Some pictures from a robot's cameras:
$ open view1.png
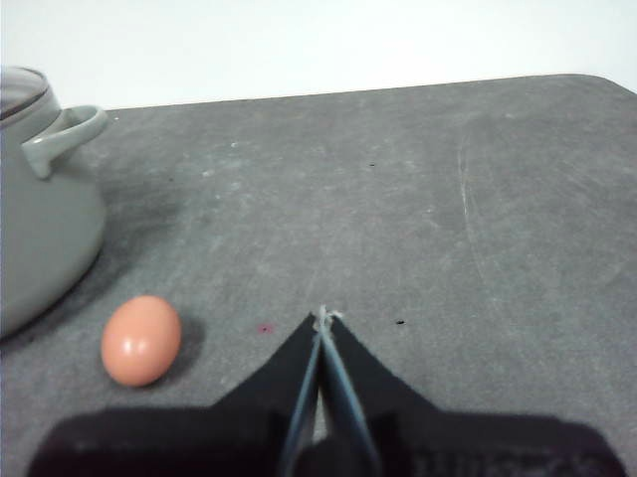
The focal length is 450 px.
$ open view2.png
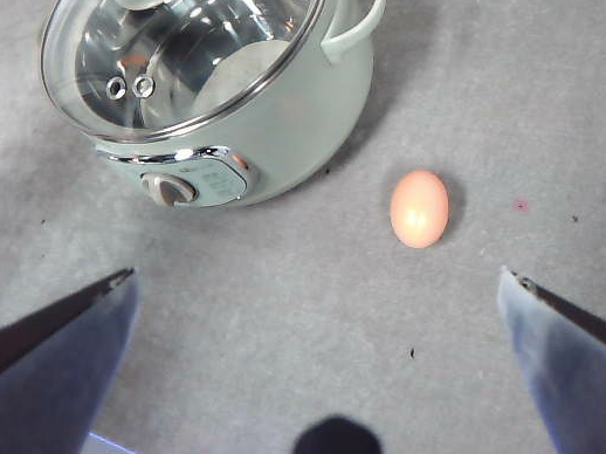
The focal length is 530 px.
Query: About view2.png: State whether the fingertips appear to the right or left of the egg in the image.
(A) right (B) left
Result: (B) left
